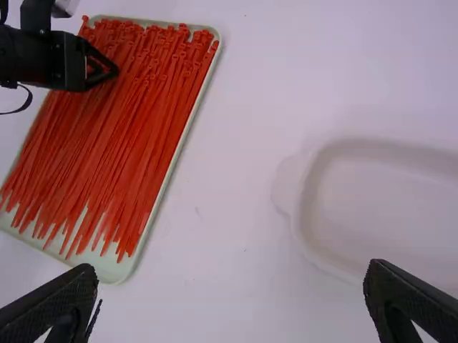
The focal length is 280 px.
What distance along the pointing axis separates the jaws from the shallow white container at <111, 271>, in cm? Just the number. 18.9
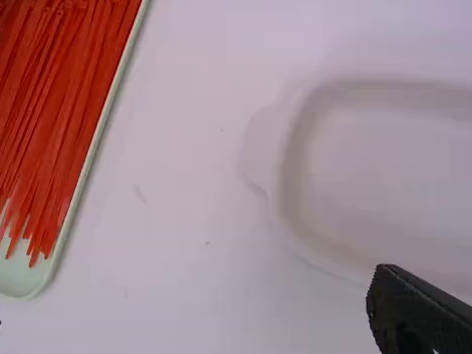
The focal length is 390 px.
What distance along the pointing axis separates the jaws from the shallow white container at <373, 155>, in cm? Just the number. 19.2
